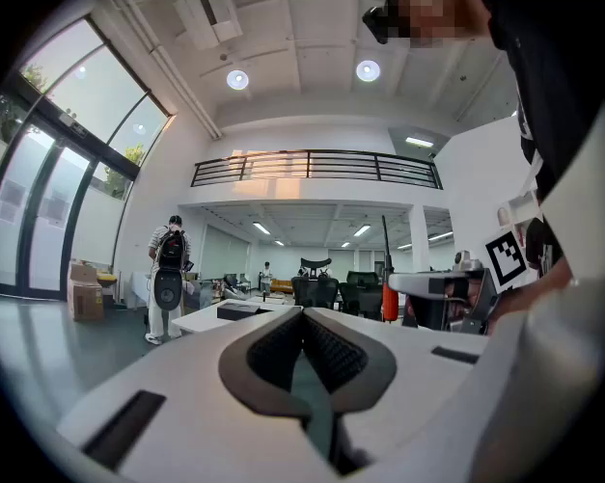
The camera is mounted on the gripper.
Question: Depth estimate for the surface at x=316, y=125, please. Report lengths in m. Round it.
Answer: The surface at x=316, y=125 lies at roughly 3.4 m from the camera.

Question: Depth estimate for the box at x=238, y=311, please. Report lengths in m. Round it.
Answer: The box at x=238, y=311 lies at roughly 0.8 m from the camera.

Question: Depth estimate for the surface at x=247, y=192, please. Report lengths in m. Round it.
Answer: The surface at x=247, y=192 lies at roughly 2.8 m from the camera.

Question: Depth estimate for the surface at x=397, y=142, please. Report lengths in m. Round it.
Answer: The surface at x=397, y=142 lies at roughly 3.6 m from the camera.

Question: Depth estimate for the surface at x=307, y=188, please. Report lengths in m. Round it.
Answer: The surface at x=307, y=188 lies at roughly 2.7 m from the camera.

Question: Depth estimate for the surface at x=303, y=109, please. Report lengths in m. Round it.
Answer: The surface at x=303, y=109 lies at roughly 3.2 m from the camera.

